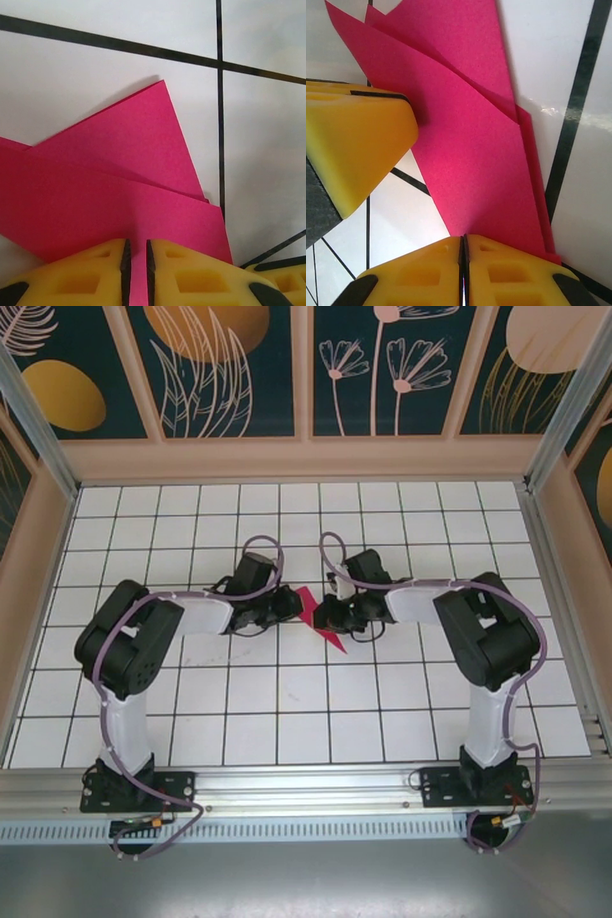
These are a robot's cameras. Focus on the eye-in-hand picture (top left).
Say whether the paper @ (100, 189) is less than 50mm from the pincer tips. yes
